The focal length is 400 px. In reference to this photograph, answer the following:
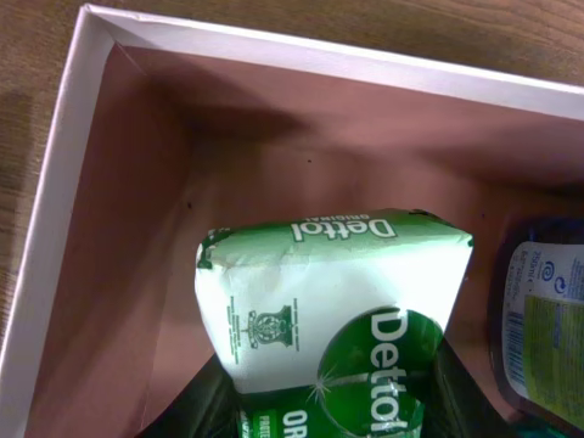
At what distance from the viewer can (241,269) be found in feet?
0.222

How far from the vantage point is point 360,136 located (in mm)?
143

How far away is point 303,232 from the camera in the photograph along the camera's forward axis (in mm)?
74

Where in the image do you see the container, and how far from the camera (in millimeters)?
[41, 243], 88 millimeters

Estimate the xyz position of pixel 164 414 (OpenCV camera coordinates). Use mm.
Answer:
(-20, 31, 62)

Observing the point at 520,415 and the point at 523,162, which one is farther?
the point at 520,415

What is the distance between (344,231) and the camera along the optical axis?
0.242 ft

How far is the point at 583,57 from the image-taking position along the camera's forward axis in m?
0.178

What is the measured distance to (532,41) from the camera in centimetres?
17.9

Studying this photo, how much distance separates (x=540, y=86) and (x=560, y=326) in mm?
75

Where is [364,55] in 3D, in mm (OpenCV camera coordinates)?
(16, -36, 87)

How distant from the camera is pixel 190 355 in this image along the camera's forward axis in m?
0.171

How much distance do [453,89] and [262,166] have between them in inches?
3.90

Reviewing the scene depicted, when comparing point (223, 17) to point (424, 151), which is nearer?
point (424, 151)

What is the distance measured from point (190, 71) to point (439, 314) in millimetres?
88

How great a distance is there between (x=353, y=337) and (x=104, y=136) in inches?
3.12

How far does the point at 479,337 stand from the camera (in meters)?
0.166

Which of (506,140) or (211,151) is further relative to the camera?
(211,151)
